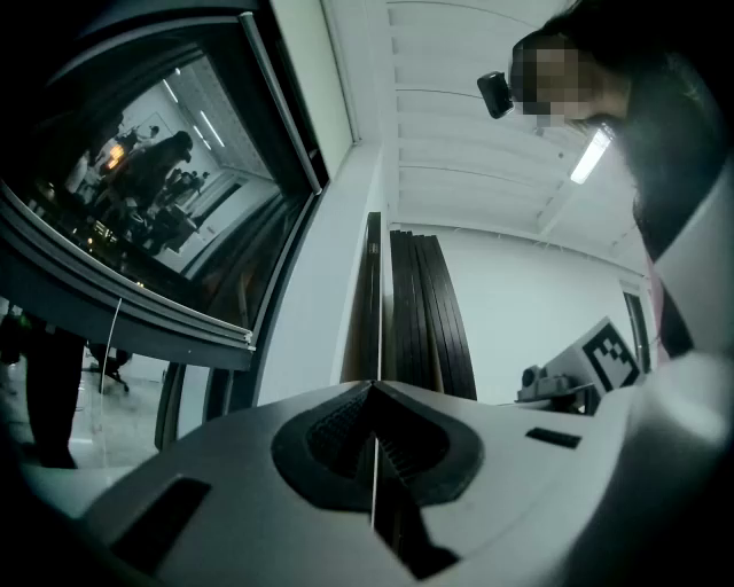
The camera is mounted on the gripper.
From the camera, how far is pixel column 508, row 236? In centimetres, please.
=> Approximately 201.7 cm
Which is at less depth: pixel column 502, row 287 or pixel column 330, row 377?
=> Pixel column 330, row 377
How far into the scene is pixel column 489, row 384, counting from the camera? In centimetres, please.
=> Approximately 131.7 cm
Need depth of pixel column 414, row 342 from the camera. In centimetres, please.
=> Approximately 68.1 cm
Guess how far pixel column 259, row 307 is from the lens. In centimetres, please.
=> Approximately 56.1 cm
